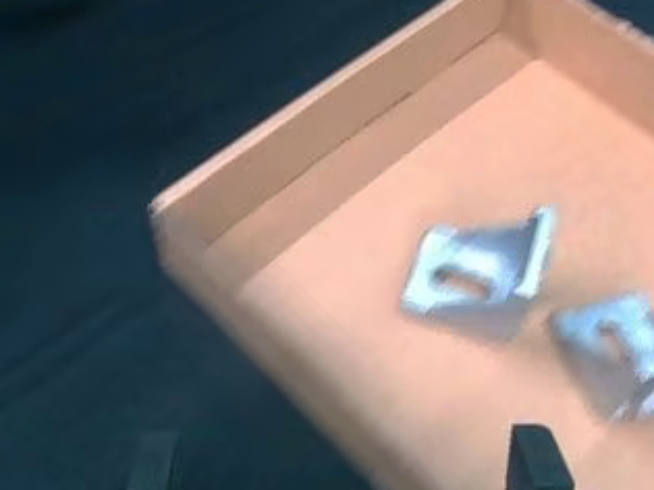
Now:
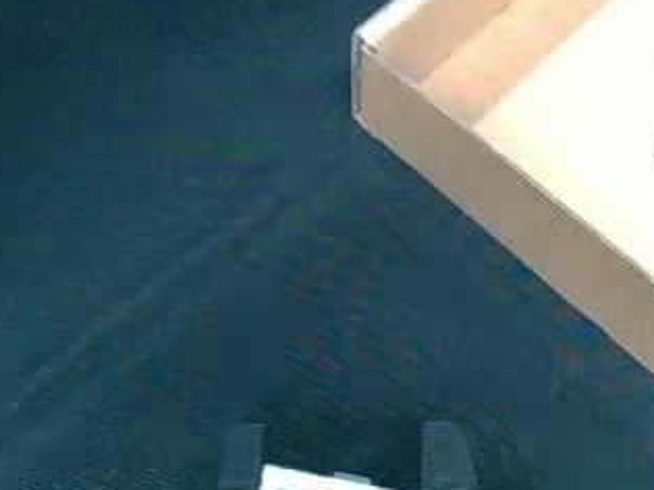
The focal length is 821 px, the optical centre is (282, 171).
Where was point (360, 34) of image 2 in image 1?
[153, 204]
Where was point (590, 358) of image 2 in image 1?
[324, 462]
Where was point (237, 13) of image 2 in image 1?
[83, 172]
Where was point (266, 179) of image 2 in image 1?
[87, 310]
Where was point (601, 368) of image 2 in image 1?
[330, 470]
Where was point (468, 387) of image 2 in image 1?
[225, 483]
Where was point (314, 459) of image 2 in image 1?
out of view
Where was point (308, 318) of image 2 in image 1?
[105, 425]
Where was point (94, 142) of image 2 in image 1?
out of view
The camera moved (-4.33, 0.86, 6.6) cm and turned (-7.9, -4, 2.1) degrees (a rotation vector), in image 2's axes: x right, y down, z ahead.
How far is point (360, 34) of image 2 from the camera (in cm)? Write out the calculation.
Same point in image 1: (153, 204)
Lens distortion: small
Corrected for the turn = (153, 204) rotated by (7.9, 4, -2.1) degrees = (210, 94)
Disparity in x = 210 - 360 = -150 px
Pixels from centre = 210 - 282 = -72 px
Depth = (focal length * move right - pixels from centre * move ahead) / disparity = (821 * (-4.33) - (-72) * 6.6) / (-150) = (-3554.93 - (-475.2)) / (-150) = -3079.73 / (-150) = 20.5 cm
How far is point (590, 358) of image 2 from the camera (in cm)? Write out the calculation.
Same point in image 1: (324, 462)
Lens distortion: small
Corrected for the turn = (324, 462) rotated by (7.9, 4, -2.1) degrees = (387, 338)
Disparity in x = 387 - 590 = -203 px
Pixels from centre = 387 - 282 = 105 px
Depth = (focal length * move right - pixels from centre * move ahead) / disparity = (821 * (-4.33) - 105 * 6.6) / (-203) = (-3554.93 - 693) / (-203) = -4247.93 / (-203) = 20.9 cm
